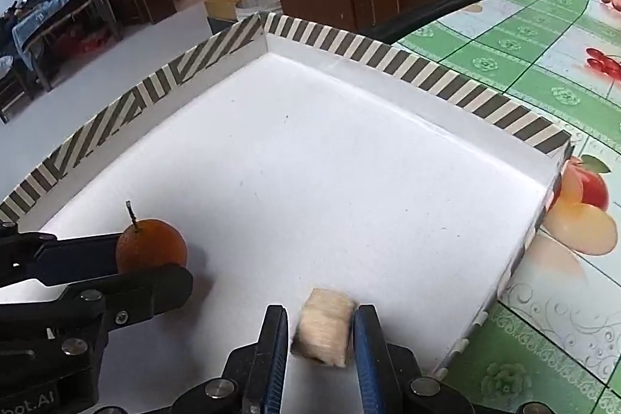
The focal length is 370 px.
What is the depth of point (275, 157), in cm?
20.0
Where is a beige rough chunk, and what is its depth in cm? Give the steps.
Position in the image: (325, 326)
Endpoints: (319, 363), (329, 289)
Span in pixels = sqrt((329 - 319)^2 + (363 - 289)^2) = 75 px
Physical span: about 2.6 cm
Depth = focal length * physical span / span in pixels = 370 * 2.6 / 75 = 12.8 cm
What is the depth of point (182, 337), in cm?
14.7
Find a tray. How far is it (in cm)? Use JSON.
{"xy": [399, 57], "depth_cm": 19.0}
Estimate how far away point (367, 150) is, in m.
0.194
